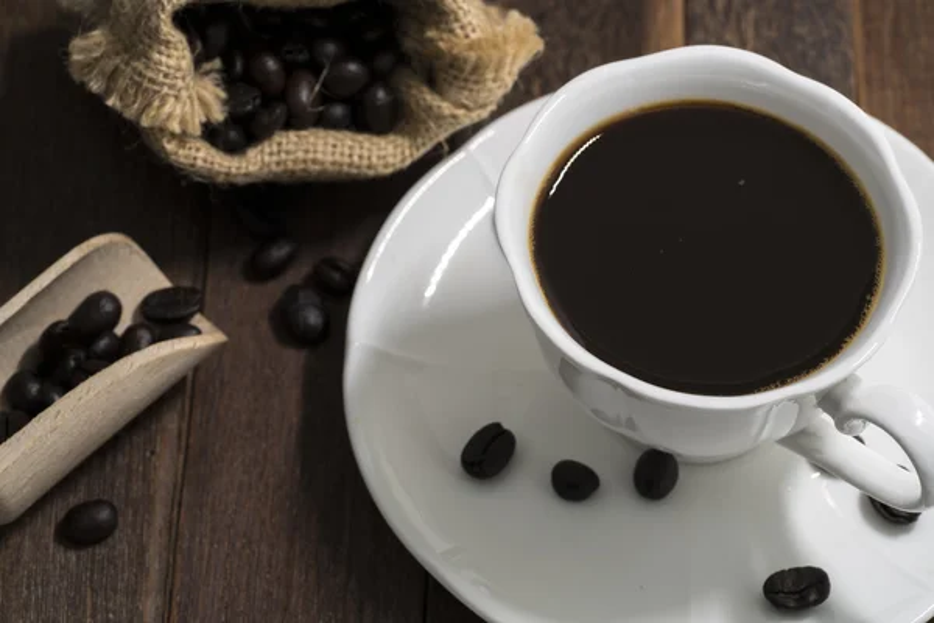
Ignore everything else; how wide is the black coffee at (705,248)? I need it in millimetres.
66 millimetres
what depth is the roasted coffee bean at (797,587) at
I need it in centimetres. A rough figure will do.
39 centimetres
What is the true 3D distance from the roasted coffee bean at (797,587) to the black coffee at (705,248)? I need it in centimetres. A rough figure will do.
7 centimetres
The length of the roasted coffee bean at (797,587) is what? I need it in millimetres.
13 millimetres
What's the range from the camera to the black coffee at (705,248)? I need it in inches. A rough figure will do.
15 inches
